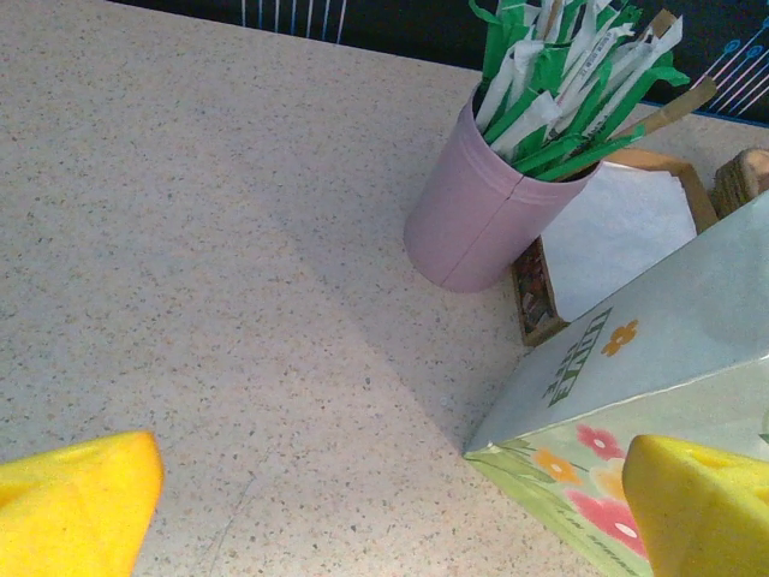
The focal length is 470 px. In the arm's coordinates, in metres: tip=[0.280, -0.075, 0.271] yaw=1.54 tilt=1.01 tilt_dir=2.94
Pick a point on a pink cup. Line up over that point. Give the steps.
Pink cup: at (478, 215)
Where the gripper would land: (289, 521)
Offset right in the image ≈ 0.105 m
Offset up in the image ≈ 0.196 m
Image right, in the arm's axes = (cos(yaw), sin(yaw)) = (cos(1.54), sin(1.54)) = (0.031, 1.000)
Image up, in the arm's axes = (-sin(yaw), cos(yaw)) = (-1.000, 0.031)
Move = offset right · image right + offset up · image up = 0.105 · (0.031, 1.000) + 0.196 · (-1.000, 0.031) = (-0.193, 0.111) m
Target = tip + move = (0.280, -0.075) + (-0.193, 0.111) = (0.087, 0.036) m
Length of the move = √((-0.193)² + 0.111²) = 0.223 m
Lined up before the move (within 0.02 m)? 0.223 ≥ 0.02, so no
